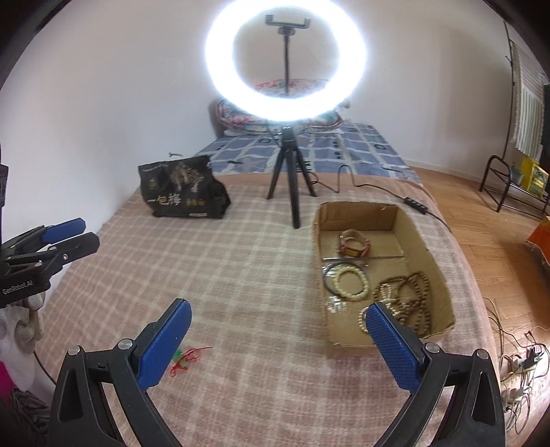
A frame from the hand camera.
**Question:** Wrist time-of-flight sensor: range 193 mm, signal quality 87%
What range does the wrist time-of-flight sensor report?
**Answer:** The wrist time-of-flight sensor reports a range of 193 mm.

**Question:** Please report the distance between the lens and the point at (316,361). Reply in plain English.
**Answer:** Approximately 22.8 cm.

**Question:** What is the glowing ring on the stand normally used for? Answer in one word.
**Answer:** Lighting

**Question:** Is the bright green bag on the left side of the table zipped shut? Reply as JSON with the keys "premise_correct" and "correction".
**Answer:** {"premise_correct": false, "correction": "The bag on the left side of the table is black, not bright green."}

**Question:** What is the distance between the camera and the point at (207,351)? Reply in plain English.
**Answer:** Somewhere near 24.5 cm.

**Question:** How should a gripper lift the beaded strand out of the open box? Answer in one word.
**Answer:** Gently

